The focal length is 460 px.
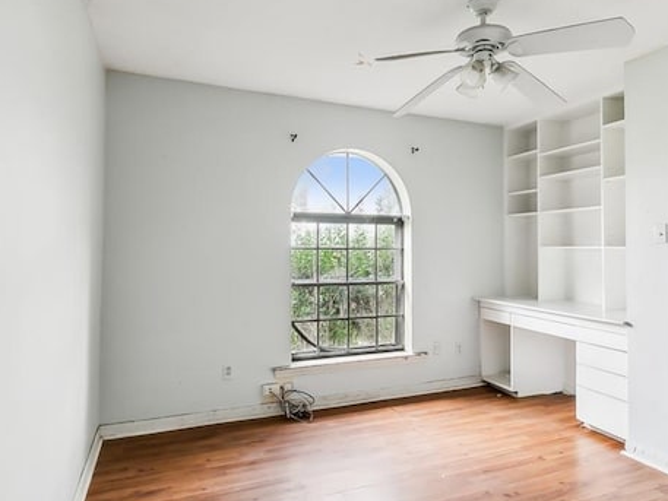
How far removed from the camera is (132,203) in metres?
3.24

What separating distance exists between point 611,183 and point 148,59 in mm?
3432

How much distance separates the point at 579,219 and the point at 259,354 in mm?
3073

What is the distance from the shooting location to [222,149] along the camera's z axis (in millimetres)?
3470

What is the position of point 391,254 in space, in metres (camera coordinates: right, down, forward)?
(0.53, 0.04, 4.19)

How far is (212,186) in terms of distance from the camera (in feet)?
11.3

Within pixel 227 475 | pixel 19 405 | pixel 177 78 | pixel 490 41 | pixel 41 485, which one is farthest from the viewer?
pixel 177 78

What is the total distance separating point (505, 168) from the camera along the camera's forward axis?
14.7ft

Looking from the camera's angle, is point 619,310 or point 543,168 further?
point 543,168

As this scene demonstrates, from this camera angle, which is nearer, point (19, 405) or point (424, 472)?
point (19, 405)

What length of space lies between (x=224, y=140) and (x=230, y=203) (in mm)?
479

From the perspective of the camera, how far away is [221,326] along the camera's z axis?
11.3ft

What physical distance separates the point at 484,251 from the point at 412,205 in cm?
91

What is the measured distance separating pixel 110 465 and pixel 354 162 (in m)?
2.85

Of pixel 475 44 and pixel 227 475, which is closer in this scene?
pixel 475 44

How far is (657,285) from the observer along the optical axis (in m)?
2.69

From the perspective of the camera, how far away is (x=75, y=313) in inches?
87.3

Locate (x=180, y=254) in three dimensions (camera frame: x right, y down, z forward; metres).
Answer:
(-1.12, 0.03, 3.35)

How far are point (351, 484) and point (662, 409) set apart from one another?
1.89 m

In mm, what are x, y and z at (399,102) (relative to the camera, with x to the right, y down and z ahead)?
(550, -1230, 3758)

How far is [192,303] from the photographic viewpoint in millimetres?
3379

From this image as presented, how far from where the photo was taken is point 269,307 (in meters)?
3.59

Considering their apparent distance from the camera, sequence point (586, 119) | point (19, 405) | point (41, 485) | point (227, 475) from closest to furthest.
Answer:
point (19, 405), point (41, 485), point (227, 475), point (586, 119)
